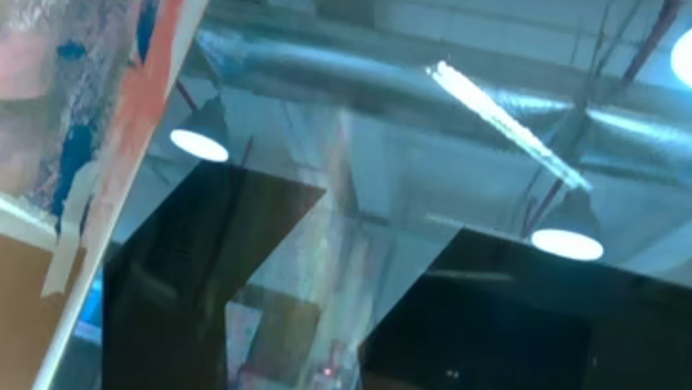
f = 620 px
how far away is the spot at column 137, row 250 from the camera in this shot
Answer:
36.9 inches.
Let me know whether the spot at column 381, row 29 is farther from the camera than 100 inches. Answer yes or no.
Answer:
No.
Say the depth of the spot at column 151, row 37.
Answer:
36.7 inches.
